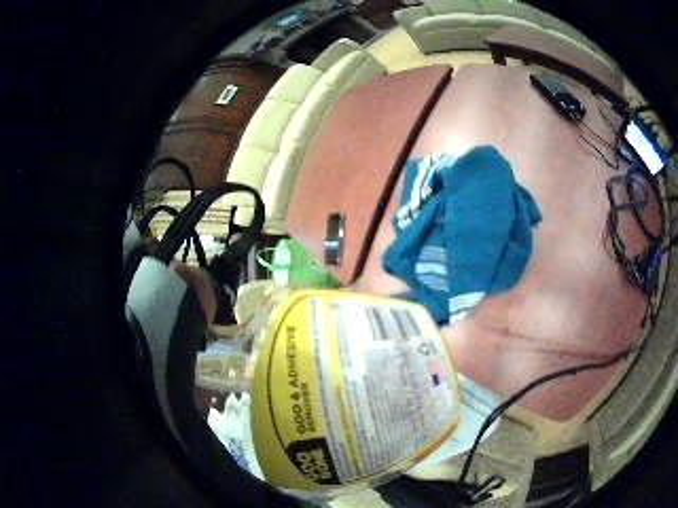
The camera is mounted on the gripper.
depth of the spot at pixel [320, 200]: 52 cm
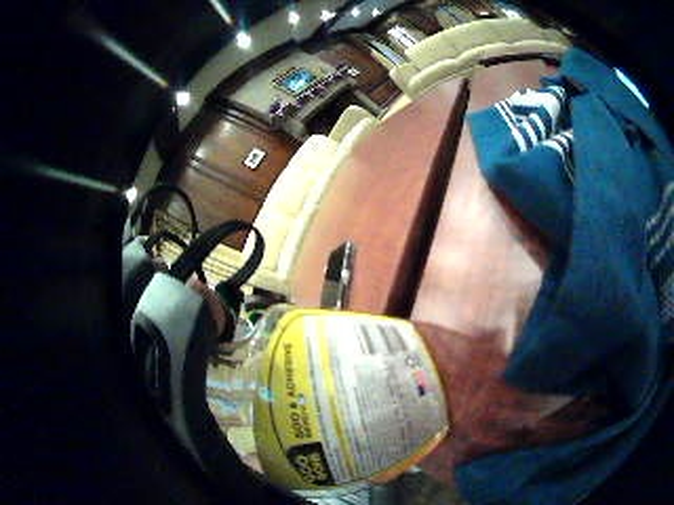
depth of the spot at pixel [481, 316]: 8 cm
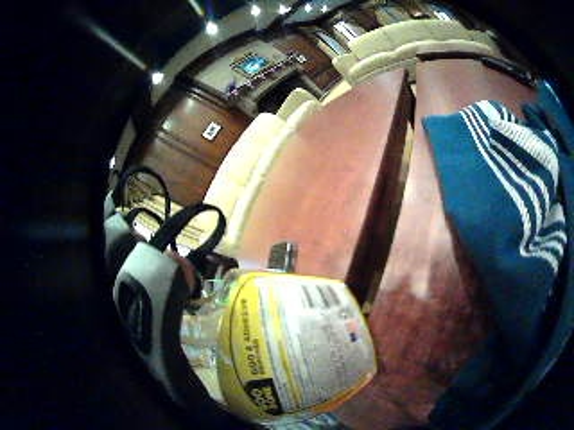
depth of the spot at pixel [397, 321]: 7 cm
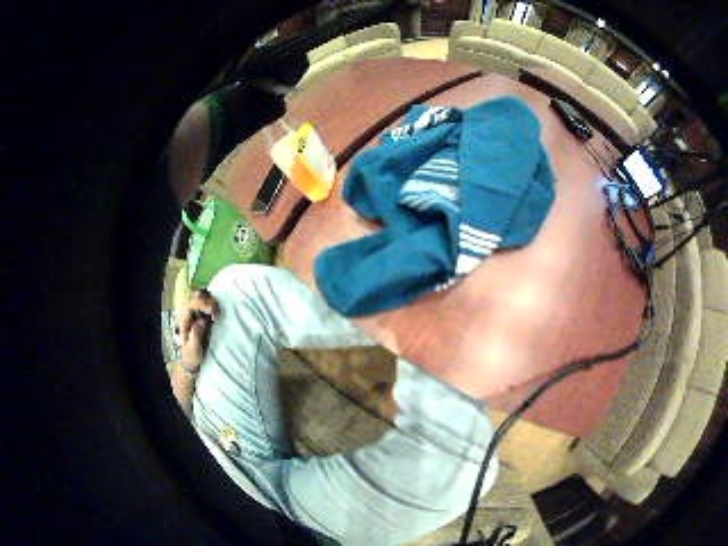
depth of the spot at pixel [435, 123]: 17 cm
